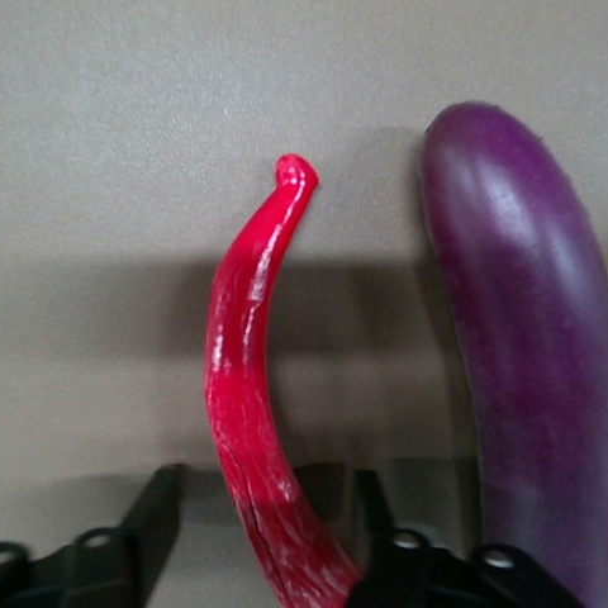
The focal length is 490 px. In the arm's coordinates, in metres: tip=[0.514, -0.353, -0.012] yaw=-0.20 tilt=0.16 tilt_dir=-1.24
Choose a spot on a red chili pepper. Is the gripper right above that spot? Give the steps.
Red chili pepper: at (310, 573)
Spot straight below the gripper: (265, 495)
Gap right in the picture ≈ 0.012 m
Gap up in the picture ≈ -0.010 m
Picture right, in the arm's axes = (cos(yaw), sin(yaw)) = (cos(-0.20), sin(-0.20)) = (0.980, -0.199)
Picture up, in the arm's axes = (-sin(yaw), cos(yaw)) = (0.199, 0.980)
Move = gap right × picture right + gap up × picture up = 0.012 × (0.980, -0.199) + (-0.010) × (0.199, 0.980) = (0.010, -0.012) m
New position = tip + move = (0.514, -0.353) + (0.010, -0.012) = (0.524, -0.365) m
Distance to move = √(0.010² + (-0.012)²) = 0.016 m
Lined up (within 0.02 m)? 0.016 < 0.02, so yes
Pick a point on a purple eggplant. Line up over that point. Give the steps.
Purple eggplant: at (513, 241)
Spot straight below the gripper: (265, 495)
Gap right in the picture ≈ 0.060 m
Gap up in the picture ≈ 0.087 m
Picture right, in the arm's axes = (cos(yaw), sin(yaw)) = (cos(-0.20), sin(-0.20)) = (0.980, -0.199)
Picture up, in the arm's axes = (-sin(yaw), cos(yaw)) = (0.199, 0.980)
Move = gap right × picture right + gap up × picture up = 0.060 × (0.980, -0.199) + 0.087 × (0.199, 0.980) = (0.076, 0.073) m
New position = tip + move = (0.514, -0.353) + (0.076, 0.073) = (0.590, -0.280) m
Distance to move = √(0.076² + 0.073²) = 0.105 m
Lined up already (within 0.02 m)? 0.105 ≥ 0.02, so no
